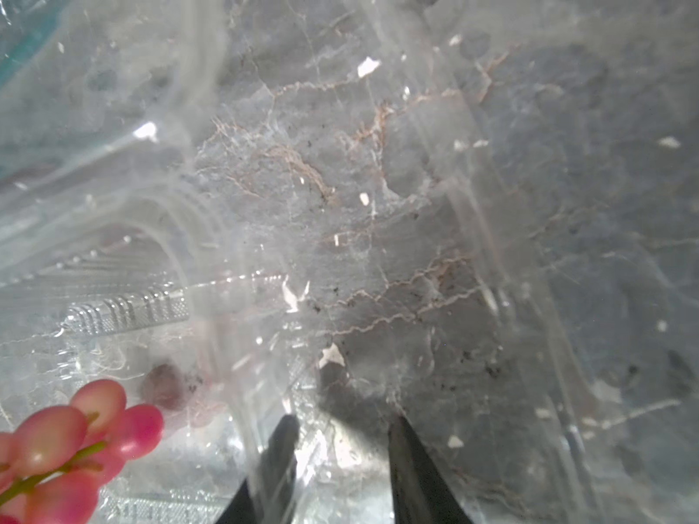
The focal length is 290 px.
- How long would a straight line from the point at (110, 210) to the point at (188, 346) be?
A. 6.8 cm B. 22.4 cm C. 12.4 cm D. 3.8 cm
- A. 6.8 cm
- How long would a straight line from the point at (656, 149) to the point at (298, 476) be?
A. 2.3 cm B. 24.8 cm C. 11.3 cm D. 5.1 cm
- C. 11.3 cm
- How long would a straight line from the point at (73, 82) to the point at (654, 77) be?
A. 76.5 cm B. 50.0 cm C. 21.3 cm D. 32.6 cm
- C. 21.3 cm
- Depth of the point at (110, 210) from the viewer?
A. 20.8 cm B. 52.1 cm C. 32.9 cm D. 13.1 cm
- D. 13.1 cm
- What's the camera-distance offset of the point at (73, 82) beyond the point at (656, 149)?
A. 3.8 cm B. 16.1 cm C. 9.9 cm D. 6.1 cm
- D. 6.1 cm
